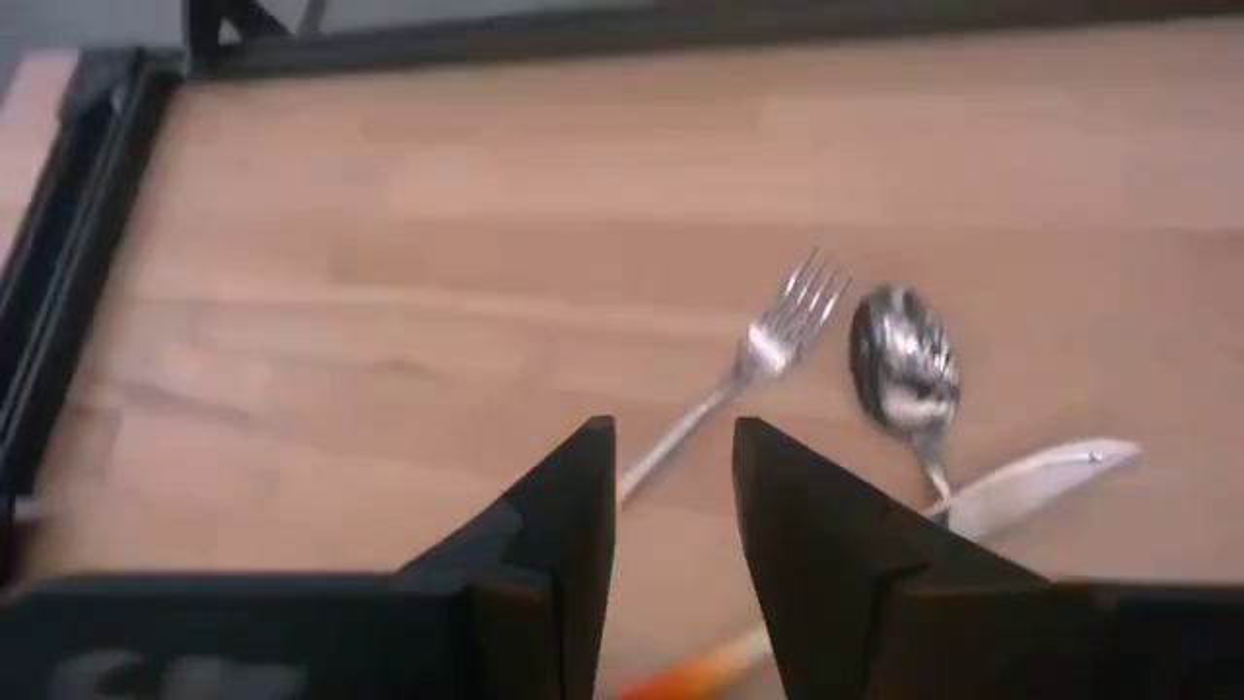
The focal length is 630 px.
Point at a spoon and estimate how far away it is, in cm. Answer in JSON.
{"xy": [898, 366], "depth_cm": 25.1}
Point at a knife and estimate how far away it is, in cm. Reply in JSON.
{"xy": [1029, 477], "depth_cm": 23.9}
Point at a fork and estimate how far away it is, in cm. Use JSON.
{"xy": [749, 370], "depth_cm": 28.7}
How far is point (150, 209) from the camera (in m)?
0.441
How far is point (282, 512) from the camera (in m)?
0.344
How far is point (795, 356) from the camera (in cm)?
28.2
